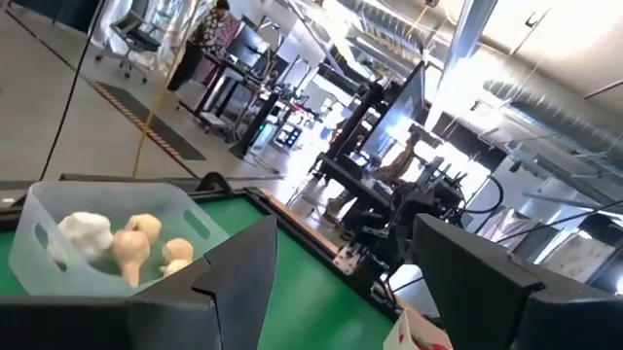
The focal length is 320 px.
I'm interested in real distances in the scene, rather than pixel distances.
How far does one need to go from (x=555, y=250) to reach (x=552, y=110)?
5.772 ft

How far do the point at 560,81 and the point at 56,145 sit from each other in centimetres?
515.0

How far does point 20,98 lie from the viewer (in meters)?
2.360

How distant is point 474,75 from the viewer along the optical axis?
4.110 m

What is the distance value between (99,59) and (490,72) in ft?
17.426

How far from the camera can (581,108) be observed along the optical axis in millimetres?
3760

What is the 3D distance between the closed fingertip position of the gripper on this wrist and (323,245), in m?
0.749

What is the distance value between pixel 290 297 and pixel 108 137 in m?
2.769

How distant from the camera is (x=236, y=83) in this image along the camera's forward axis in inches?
183.39

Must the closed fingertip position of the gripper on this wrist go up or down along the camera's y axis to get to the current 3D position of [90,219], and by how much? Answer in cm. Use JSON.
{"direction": "down", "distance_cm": 2.5}

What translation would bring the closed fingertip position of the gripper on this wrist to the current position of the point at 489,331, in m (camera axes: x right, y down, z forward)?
(0.027, 0.013, -0.044)

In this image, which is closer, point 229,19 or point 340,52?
point 229,19

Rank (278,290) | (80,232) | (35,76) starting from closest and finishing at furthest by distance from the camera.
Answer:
(80,232)
(278,290)
(35,76)

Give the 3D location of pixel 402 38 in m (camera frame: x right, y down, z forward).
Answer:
(1.289, -2.047, 4.575)

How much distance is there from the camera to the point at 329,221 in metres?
4.028

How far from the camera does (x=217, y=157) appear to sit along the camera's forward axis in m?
3.839

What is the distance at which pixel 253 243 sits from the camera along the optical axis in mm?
83

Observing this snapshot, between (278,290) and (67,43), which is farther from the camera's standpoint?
(67,43)

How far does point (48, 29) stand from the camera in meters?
4.030

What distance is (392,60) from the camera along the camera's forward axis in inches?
202.67

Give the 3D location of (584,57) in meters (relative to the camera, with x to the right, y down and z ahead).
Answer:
(2.898, -1.295, 3.343)

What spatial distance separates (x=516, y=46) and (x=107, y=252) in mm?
4709

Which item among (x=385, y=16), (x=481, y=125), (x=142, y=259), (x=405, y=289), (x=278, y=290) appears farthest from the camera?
(x=481, y=125)

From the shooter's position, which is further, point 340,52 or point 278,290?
point 340,52

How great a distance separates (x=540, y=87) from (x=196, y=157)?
422.2cm

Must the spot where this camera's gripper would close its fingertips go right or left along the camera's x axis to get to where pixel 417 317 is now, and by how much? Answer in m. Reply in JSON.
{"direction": "right", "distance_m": 0.195}

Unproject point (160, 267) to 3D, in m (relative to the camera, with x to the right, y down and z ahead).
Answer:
(-0.205, 0.119, 0.416)
